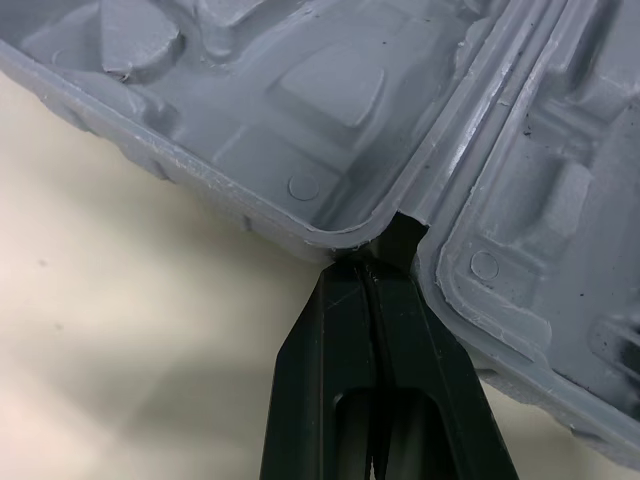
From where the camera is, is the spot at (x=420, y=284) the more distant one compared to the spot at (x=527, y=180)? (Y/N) N
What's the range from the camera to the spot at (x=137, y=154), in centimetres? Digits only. 9.5
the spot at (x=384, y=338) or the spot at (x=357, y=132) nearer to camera spot at (x=384, y=338)
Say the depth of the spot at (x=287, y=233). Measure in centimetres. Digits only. 8.2
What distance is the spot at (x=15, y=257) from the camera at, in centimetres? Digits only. 9.4
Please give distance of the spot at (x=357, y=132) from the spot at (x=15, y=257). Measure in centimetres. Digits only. 9.4
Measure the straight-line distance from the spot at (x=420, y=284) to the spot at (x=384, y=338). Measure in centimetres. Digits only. 2.2
